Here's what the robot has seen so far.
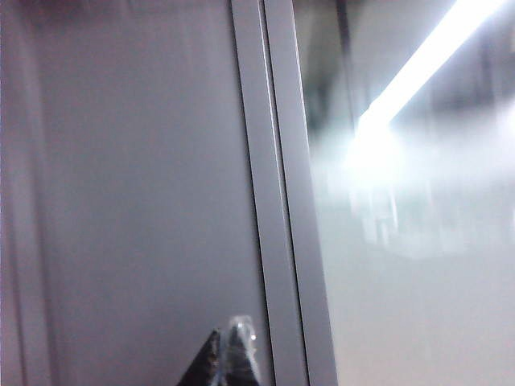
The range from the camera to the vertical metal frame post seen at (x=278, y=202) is 31.9 cm.
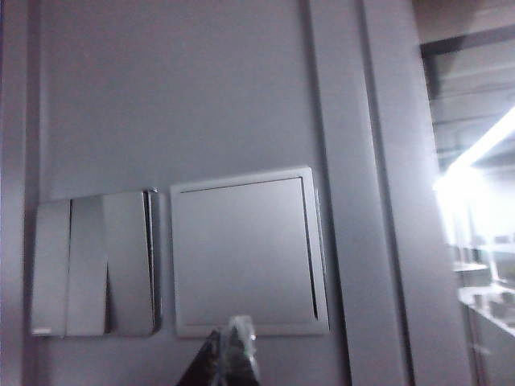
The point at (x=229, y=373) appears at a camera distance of 7.7 cm.
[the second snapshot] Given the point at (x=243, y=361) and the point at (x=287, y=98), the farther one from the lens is the point at (x=287, y=98).
